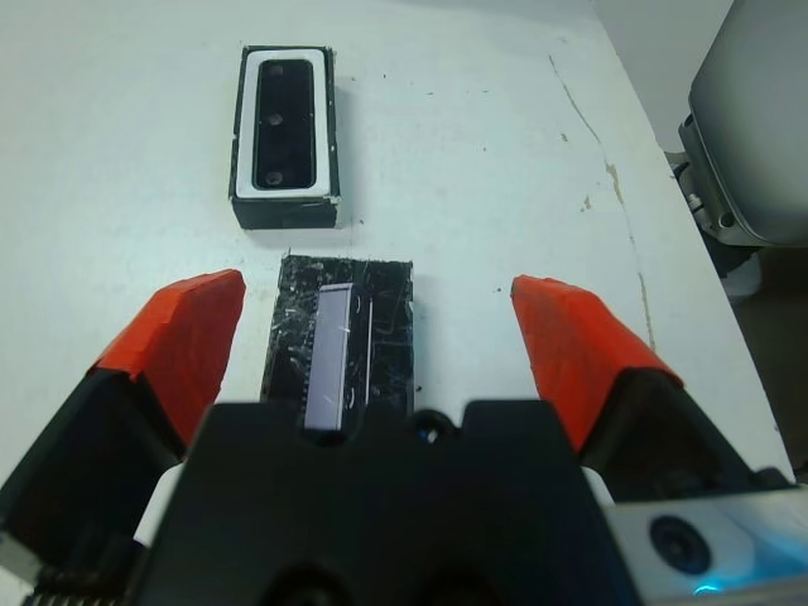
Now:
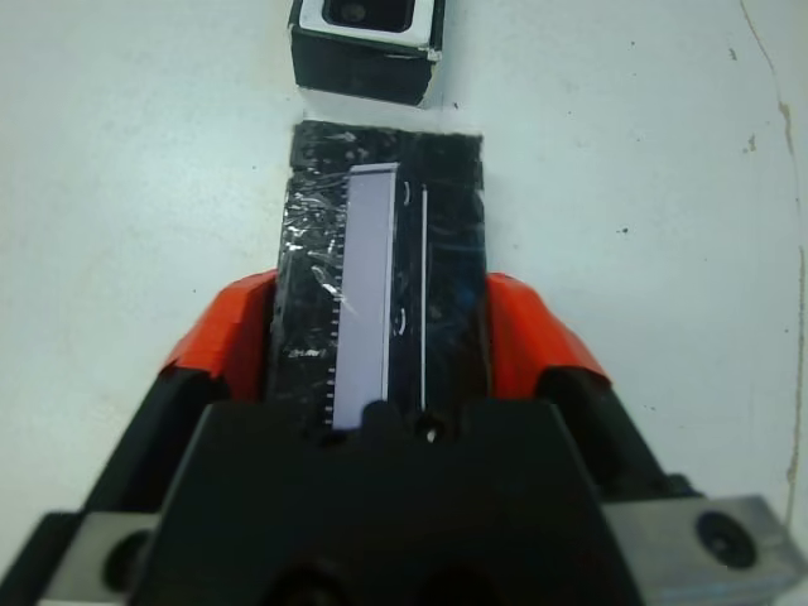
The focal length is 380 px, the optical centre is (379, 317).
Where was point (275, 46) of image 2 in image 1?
[221, 202]
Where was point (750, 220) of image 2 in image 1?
[594, 262]
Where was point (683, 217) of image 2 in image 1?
[542, 271]
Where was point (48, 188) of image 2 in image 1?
[60, 342]
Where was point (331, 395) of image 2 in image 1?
hidden
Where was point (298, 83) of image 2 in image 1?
[243, 228]
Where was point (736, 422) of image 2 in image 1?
hidden
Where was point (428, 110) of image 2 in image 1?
[342, 229]
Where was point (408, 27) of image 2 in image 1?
[314, 183]
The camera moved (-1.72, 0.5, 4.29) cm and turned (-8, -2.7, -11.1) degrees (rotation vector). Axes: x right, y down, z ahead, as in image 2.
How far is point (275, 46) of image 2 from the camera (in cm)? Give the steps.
In image 1: (221, 202)
Lens distortion: small
Without the rotation = (221, 202) rotated by (8, 2.7, 11.1) degrees = (264, 116)
Disparity in y = 116 − 46 = 70 px
Pixels from centre = 116 − 317 = -201 px
Depth = (focal length × move down − pixels from centre × move ahead) / disparity = (380 × 0.5 − (-201) × 4.29) / 70 = (190 − (-862.29)) / 70 = 1052.29 / 70 = 15.0 cm
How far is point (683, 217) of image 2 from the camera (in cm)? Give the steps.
In image 1: (542, 271)
Lens distortion: small
Without the rotation = (542, 271) rotated by (8, 2.7, 11.1) degrees = (579, 250)
Disparity in x = 579 − 683 = -104 px
Pixels from centre = 579 − 379 = 200 px
Depth = (focal length × move right − pixels from centre × move ahead) / disparity = (380 × (-1.72) − 200 × 4.29) / (-104) = (-653.6 − 858) / (-104) = -1511.6 / (-104) = 14.5 cm
